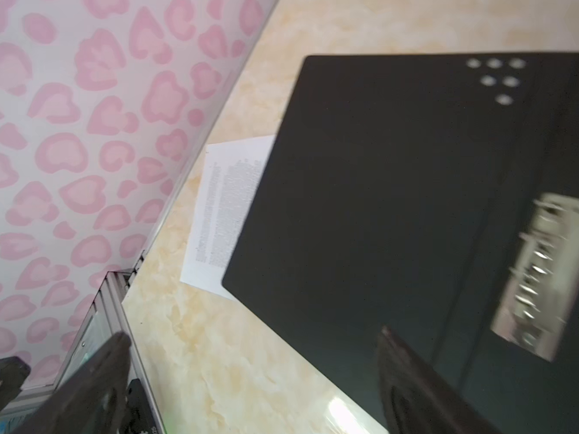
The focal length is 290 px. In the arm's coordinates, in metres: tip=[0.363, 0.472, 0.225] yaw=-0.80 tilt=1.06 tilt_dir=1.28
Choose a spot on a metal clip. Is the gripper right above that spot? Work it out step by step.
Metal clip: pixel (562, 235)
Spot straight below the gripper: (413, 325)
Gap right in the picture ~ 0.103 m
Gap up in the picture ~ 0.053 m
Picture right, in the arm's axes = (cos(yaw), sin(yaw)) = (cos(-0.80), sin(-0.80)) = (0.697, -0.717)
Picture up, in the arm's axes = (-sin(yaw), cos(yaw)) = (0.717, 0.697)
Move = gap right * picture right + gap up * picture up = 0.103 * (0.697, -0.717) + 0.053 * (0.717, 0.697) = (0.110, -0.037) m
New position = tip + move = (0.363, 0.472) + (0.110, -0.037) = (0.473, 0.435) m
Distance to move = sqrt(0.110**2 + (-0.037)**2) = 0.116 m
Lined up (within 0.02 m)? 0.116 >= 0.02, so no
